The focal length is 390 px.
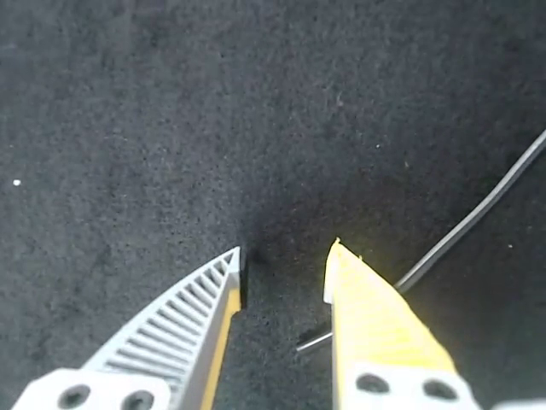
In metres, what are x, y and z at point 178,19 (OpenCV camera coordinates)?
(-0.025, -0.052, 0.113)

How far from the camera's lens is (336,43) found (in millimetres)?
110

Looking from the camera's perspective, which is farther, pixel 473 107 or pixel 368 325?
pixel 473 107

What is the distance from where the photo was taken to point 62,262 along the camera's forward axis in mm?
136

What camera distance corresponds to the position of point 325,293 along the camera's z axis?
0.377 ft

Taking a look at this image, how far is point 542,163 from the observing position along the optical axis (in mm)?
113

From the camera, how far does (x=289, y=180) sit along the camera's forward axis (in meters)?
0.121

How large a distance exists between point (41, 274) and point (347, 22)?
131 mm

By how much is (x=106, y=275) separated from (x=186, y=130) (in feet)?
0.192

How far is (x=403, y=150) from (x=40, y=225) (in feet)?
0.400

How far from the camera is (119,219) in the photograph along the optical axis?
13.0 cm

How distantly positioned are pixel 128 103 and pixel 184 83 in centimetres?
1.9

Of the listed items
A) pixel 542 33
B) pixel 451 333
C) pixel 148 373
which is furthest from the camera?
pixel 451 333

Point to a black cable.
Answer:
(461, 231)

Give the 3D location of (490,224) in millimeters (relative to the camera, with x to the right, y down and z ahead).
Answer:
(68, 7, 118)

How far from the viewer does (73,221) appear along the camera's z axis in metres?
0.132

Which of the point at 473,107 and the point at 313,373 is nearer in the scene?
the point at 473,107

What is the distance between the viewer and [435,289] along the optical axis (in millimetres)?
124
